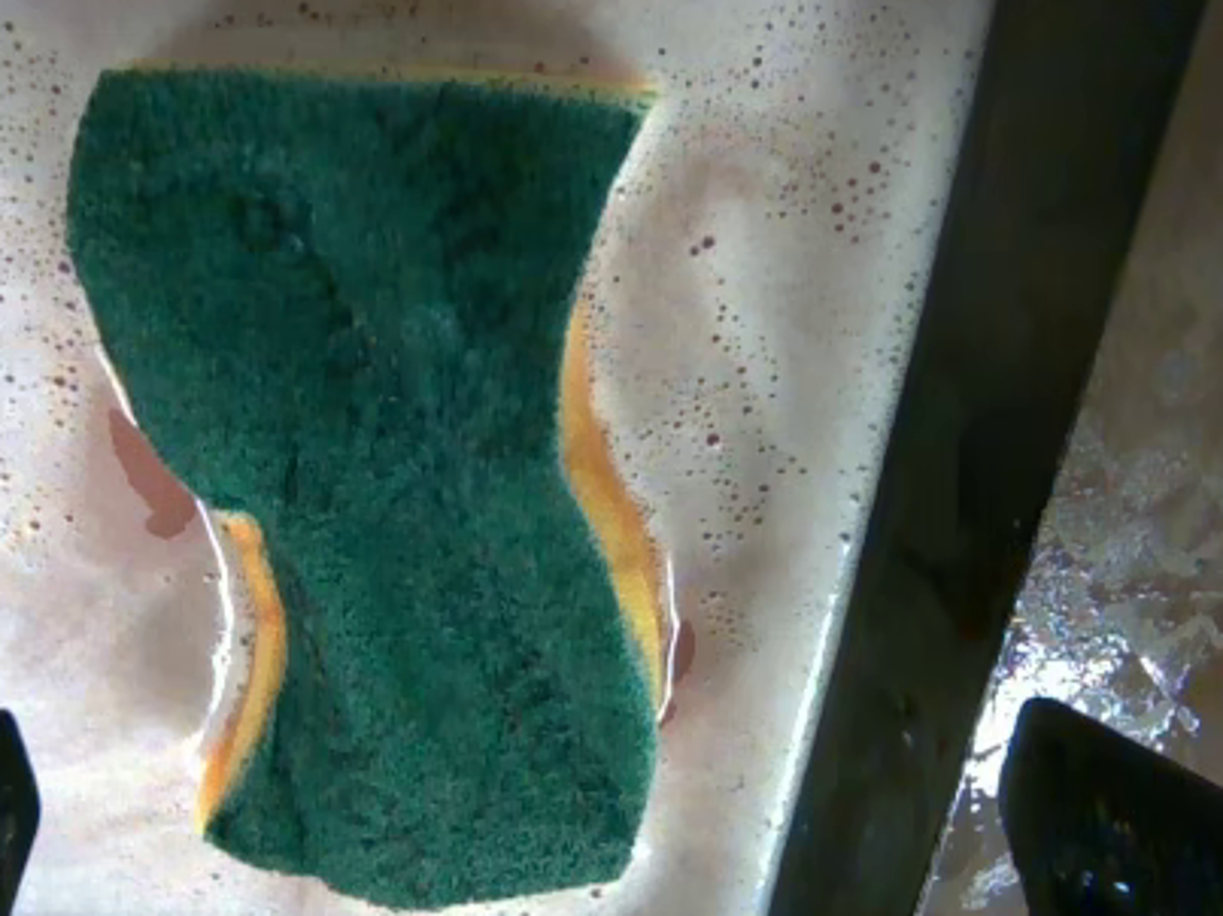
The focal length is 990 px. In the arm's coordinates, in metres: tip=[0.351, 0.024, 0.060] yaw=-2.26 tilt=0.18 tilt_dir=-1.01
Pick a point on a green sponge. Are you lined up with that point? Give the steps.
Green sponge: pixel (386, 471)
Where the gripper would land: (501, 599)
Gap right in the picture ≈ -0.015 m
Gap up in the picture ≈ 0.018 m
Picture right, in the arm's axes = (cos(yaw), sin(yaw)) = (cos(-2.26), sin(-2.26)) = (-0.636, -0.772)
Picture up, in the arm's axes = (-sin(yaw), cos(yaw)) = (0.772, -0.636)
Move = gap right × picture right + gap up × picture up = -0.015 × (-0.636, -0.772) + 0.018 × (0.772, -0.636) = (0.023, 0.000) m
New position = tip + move = (0.351, 0.024) + (0.023, 0.000) = (0.374, 0.024) m
Distance to move = √(0.023² + 0.000²) = 0.023 m
Lined up (within 0.02 m)? 0.023 ≥ 0.02, so no
